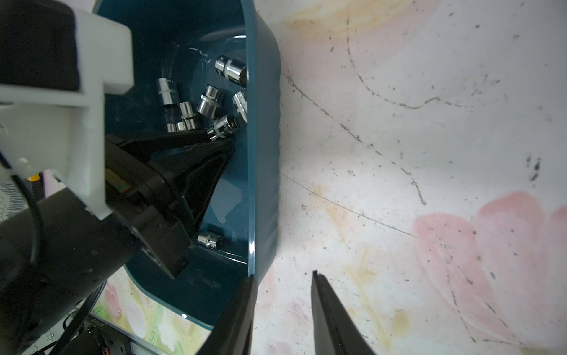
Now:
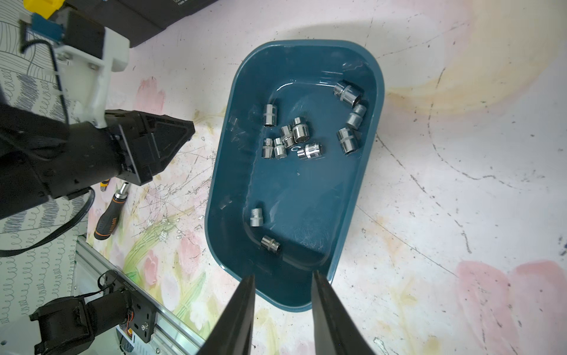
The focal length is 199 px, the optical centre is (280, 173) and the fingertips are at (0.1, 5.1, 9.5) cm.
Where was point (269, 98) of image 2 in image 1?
[162, 70]
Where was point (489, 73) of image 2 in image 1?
out of view
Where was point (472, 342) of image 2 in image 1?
[443, 307]
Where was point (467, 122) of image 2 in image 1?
[395, 33]
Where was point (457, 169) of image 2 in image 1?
[393, 101]
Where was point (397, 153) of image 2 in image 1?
[320, 100]
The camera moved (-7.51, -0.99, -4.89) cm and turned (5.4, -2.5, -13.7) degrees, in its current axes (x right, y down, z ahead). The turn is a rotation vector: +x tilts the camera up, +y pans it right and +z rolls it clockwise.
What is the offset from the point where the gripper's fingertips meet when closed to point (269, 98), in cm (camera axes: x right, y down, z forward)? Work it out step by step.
Same point in image 1: (162, 70)
Lens distortion: small
Corrected for the turn = (162, 70) rotated by (-5.4, 2.5, 13.7) degrees = (202, 73)
Parallax in x = 202 - 269 = -67 px
Pixels from centre = 202 - 280 = -78 px
Depth = (focal length * move right - pixels from centre * move ahead) / parallax = (199 * (-7.51) - (-78) * (-4.89)) / (-67) = (-1494.49 - 381.42) / (-67) = -1875.91 / (-67) = 28.0 cm
Right of the camera ~ -1.5 cm
Down from the camera ~ -9.8 cm
Offset = (right, down, depth) - fingertips = (-1.5, -9.8, 28.0) - (0.1, 5.1, 9.5) = (-1.6, -14.9, 18.5) cm
Between the fingers? no
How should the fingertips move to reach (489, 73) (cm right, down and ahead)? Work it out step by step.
Same point in image 1: out of view, so can't triangulate
Estimated depth ~ 17.9 cm
Right of the camera ~ 18.9 cm
Down from the camera ~ -8.5 cm
Offset = (right, down, depth) - fingertips = (18.9, -8.5, 17.9) - (0.1, 5.1, 9.5) = (18.8, -13.6, 8.4) cm
Between the fingers? no
